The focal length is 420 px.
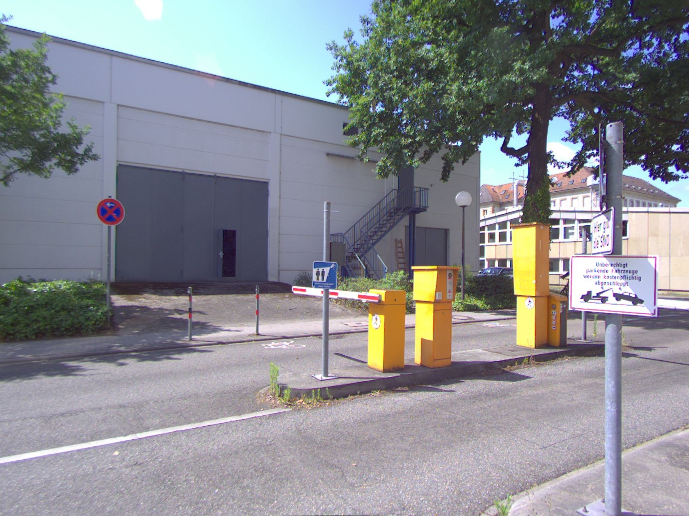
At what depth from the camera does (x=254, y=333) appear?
8981 millimetres

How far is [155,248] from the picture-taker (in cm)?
1597

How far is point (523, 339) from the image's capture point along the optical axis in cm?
729

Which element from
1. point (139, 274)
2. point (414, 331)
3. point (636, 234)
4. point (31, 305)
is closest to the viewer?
point (414, 331)

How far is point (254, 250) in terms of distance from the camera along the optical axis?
17.9 meters

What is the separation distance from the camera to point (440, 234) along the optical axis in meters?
23.5

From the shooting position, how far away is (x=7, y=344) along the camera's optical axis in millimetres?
7480

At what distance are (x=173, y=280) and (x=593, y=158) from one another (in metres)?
15.1

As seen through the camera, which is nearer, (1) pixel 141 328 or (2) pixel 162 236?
(1) pixel 141 328

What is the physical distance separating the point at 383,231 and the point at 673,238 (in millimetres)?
20673

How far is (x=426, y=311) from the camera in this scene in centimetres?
581

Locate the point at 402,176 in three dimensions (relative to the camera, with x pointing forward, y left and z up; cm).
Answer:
(2183, -298, 404)

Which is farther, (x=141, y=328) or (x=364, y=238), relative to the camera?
(x=364, y=238)

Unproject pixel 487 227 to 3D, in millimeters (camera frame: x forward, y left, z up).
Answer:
(40359, -13473, 2816)

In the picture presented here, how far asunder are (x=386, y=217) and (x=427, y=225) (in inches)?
129

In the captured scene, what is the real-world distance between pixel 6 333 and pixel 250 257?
33.7 ft

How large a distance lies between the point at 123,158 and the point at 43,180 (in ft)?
8.51

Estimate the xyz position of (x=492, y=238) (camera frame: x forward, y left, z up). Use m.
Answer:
(40.59, -14.07, 1.78)

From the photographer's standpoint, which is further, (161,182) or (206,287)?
(161,182)

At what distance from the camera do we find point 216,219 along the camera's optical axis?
1708 centimetres

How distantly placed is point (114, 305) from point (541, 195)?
47.8ft

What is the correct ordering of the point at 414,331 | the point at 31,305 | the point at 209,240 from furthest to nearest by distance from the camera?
1. the point at 209,240
2. the point at 31,305
3. the point at 414,331

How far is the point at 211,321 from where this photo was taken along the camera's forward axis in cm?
1021
